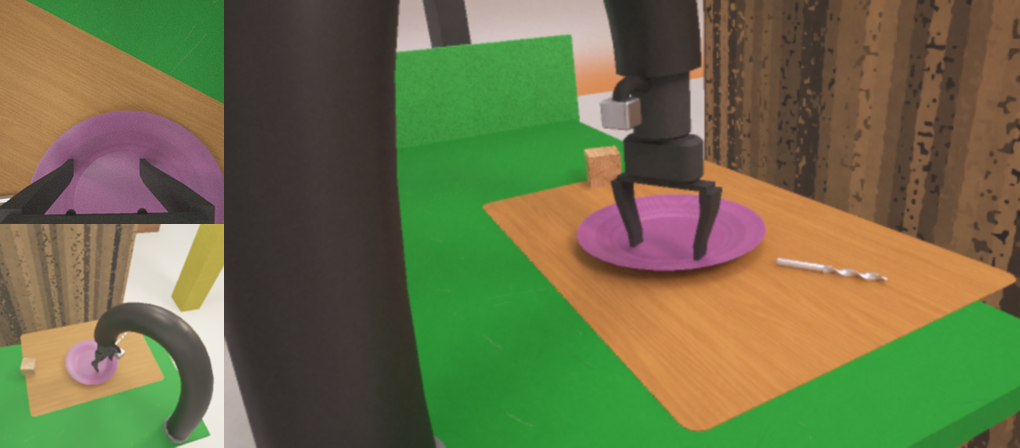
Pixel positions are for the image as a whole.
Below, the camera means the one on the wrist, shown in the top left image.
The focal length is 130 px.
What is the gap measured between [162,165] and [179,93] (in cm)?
8.2

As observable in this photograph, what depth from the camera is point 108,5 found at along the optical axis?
0.486 feet

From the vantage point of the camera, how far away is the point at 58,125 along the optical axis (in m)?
0.149

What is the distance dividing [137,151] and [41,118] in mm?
113

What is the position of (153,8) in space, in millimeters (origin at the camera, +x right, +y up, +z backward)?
(45, 114, -149)

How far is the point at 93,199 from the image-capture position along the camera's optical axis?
0.148m

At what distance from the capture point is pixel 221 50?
152mm

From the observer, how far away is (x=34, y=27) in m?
0.146

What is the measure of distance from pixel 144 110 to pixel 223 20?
0.132m

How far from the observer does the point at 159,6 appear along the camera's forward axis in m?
0.149

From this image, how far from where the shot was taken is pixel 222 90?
15.3cm

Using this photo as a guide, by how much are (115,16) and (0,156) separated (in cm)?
20.2

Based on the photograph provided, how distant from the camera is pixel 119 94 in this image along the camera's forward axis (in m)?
0.150

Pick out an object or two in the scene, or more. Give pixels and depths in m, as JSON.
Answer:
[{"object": "plate", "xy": [117, 164], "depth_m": 0.148}]

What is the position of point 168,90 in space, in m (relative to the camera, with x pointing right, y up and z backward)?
(0.063, 0.024, -0.151)
